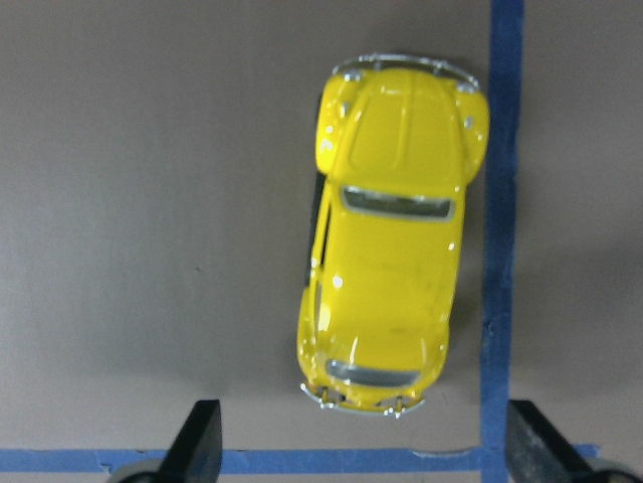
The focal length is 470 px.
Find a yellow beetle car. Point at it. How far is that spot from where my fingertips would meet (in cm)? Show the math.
Where the fingertips would meet: at (360, 410), depth ≈ 16.0 cm
Yellow beetle car: at (400, 145), depth ≈ 12.2 cm
Ahead = object depth − fingertip depth = 12.2 − 16.0 = -3.8 cm
Right of the fingertips ≈ 0.7 cm
Down from the fingertips ≈ -8.3 cm
Straight-line distance = √(ahead² + right² + down²) = √((-3.8)² + 0.7² + (-8.3)²) = 9.2 cm
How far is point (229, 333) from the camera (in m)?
0.166
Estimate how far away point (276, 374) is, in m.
0.168
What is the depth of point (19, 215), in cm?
16.1
